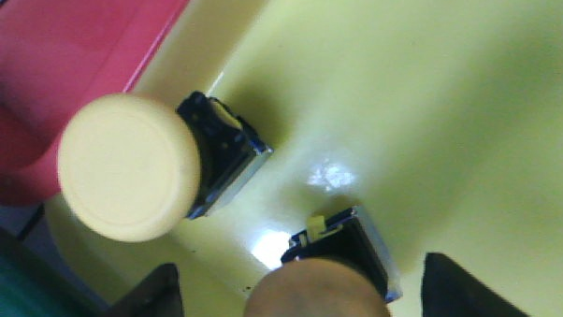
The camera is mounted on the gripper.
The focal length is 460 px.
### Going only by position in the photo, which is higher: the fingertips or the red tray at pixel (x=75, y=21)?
In the photo, the red tray at pixel (x=75, y=21) appears higher than the fingertips.

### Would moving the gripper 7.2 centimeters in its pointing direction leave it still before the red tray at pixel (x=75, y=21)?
yep

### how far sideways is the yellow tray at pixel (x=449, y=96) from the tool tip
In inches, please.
Probably 2.1 inches to the right.

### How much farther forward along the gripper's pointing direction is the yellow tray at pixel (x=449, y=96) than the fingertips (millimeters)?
76 millimeters along the approach axis.

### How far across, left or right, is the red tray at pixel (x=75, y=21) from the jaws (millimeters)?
100 millimeters to the left to line up with the red tray at pixel (x=75, y=21).

